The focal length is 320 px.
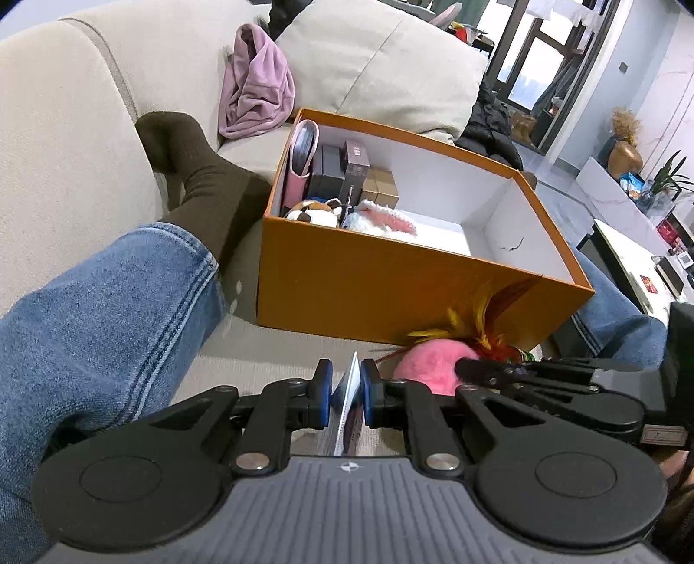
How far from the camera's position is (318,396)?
0.329 feet

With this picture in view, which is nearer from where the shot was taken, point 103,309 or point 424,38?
point 103,309

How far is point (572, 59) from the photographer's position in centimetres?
204.7

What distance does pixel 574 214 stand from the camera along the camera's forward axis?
68.31 inches

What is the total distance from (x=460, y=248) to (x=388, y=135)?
6.83 inches

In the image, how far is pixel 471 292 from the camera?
0.237 metres

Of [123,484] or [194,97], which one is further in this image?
[194,97]

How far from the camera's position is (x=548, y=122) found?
226.6 centimetres

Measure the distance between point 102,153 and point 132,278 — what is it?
0.579ft

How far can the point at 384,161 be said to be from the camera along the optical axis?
0.370 m

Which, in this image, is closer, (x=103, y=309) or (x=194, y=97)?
(x=103, y=309)

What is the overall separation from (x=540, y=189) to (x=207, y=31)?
2078 millimetres

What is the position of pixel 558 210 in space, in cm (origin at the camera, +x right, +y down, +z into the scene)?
(133.4, -52.8, 168.9)

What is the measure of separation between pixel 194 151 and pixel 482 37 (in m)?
2.102

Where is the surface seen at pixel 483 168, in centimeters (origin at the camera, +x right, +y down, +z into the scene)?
(17.5, -16.0, 37.0)

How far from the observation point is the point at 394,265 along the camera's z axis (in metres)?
0.217

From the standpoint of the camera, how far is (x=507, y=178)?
14.79 inches

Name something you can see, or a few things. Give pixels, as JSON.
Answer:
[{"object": "thin card", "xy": [349, 391]}]
